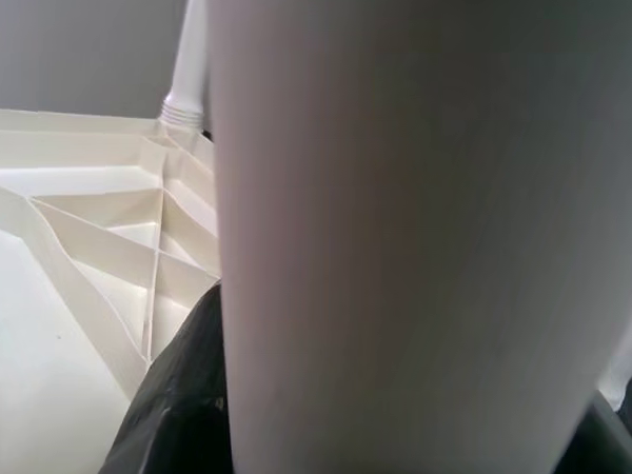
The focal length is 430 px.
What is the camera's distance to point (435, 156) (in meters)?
0.04

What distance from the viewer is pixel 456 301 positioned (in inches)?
1.90

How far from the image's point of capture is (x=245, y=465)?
0.06m

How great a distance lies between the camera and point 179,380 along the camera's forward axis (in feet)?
0.20

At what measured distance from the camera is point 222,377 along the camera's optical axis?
2.45 inches

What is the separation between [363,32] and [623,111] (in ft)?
0.09

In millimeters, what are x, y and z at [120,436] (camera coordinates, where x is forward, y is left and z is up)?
(59, 27, -28)

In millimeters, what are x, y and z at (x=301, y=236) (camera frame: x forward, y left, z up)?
(48, 2, 0)

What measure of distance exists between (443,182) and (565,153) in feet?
0.04

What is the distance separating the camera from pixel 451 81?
4.0 centimetres

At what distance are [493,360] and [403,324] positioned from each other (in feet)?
0.04

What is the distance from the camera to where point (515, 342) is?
5.1 centimetres

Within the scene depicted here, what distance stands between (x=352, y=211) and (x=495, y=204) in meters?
0.01

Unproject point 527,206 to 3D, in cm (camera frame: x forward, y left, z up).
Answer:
(4.4, -2.2, 0.3)

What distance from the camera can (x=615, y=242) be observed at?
0.158 ft

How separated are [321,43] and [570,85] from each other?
0.02m

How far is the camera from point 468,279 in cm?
4.7
